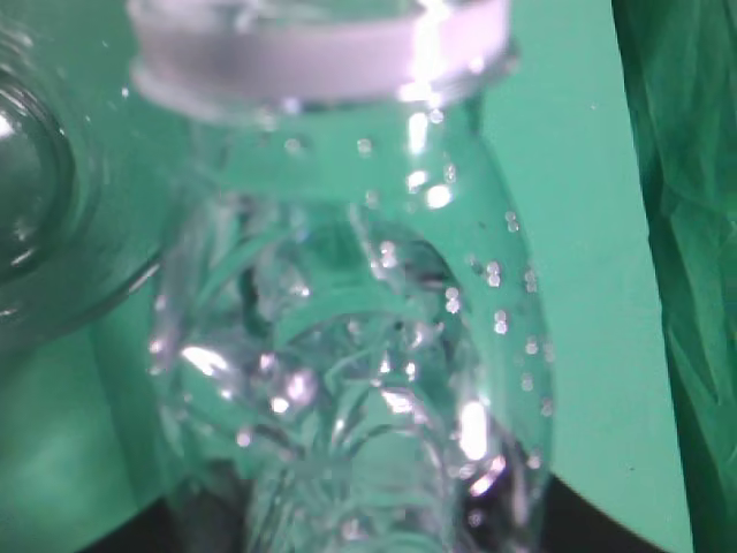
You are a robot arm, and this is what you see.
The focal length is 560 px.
> Q: distance between pixel 127,176 and pixel 183,529?
A) 0.240 metres
B) 0.074 metres
C) 0.041 metres
D) 0.134 metres
D)
> Estimate the distance that separates pixel 111,369 and pixel 607,396.
A) 0.283 metres
B) 0.575 metres
A)
> Now determine: pixel 607,396 or pixel 183,529, which is farther from the camera?
A) pixel 607,396
B) pixel 183,529
A)
